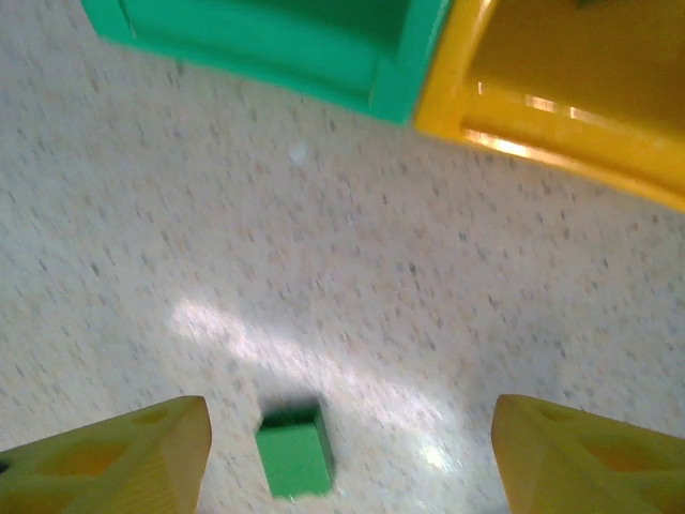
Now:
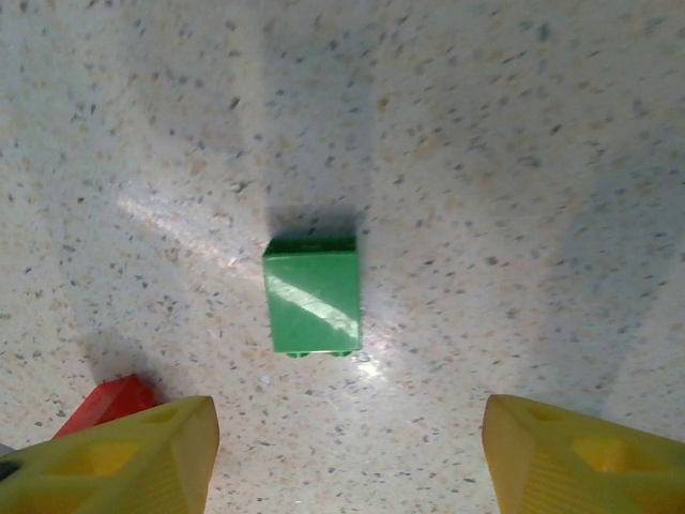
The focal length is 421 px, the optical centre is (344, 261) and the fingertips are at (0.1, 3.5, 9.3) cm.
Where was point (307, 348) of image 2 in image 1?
[295, 489]
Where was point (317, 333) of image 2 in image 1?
[300, 477]
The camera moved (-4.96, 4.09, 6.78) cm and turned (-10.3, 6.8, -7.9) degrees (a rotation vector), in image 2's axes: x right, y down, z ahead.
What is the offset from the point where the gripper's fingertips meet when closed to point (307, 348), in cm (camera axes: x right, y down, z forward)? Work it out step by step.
Same point in image 1: (295, 489)
Lens distortion: small
Corrected for the turn = (295, 489) rotated by (10.3, -6.8, 7.9) degrees = (224, 392)
Shift in x = 224 - 307 = -83 px
Pixels from centre = 224 - 344 = -120 px
Depth = (focal length · move right - pixels from centre · move ahead) / shift = (421 · (-4.96) - (-120) · 6.78) / (-83) = (-2088.16 - (-813.6)) / (-83) = -1274.56 / (-83) = 15.4 cm
Right of the camera = (x - centre x) · depth / focal length = (307 - 344) · 15.4 / 421 = -1.4 cm
Down from the camera = (y - centre y) · depth / focal length = (348 - 261) · 15.4 / 421 = 3.2 cm
From the fingertips = (right, down, depth) - fingertips = (-1.4, 3.2, 15.4) - (0.1, 3.5, 9.3) = (-1.5, -0.3, 6.1) cm
Between the fingers? no
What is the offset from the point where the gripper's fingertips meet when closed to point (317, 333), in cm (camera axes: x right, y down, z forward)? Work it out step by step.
Same point in image 1: (300, 477)
Lens distortion: small
Corrected for the turn = (300, 477) rotated by (10.3, -6.8, 7.9) degrees = (230, 382)
Shift in x = 230 - 317 = -87 px
Pixels from centre = 230 - 344 = -114 px
Depth = (focal length · move right - pixels from centre · move ahead) / shift = (421 · (-4.96) - (-114) · 6.78) / (-87) = (-2088.16 - (-772.92)) / (-87) = -1315.24 / (-87) = 15.1 cm
Right of the camera = (x - centre x) · depth / focal length = (317 - 344) · 15.1 / 421 = -1.0 cm
Down from the camera = (y - centre y) · depth / focal length = (333 - 261) · 15.1 / 421 = 2.6 cm
From the fingertips = (right, down, depth) - fingertips = (-1.0, 2.6, 15.1) - (0.1, 3.5, 9.3) = (-1.1, -0.9, 5.8) cm
Between the fingers? no
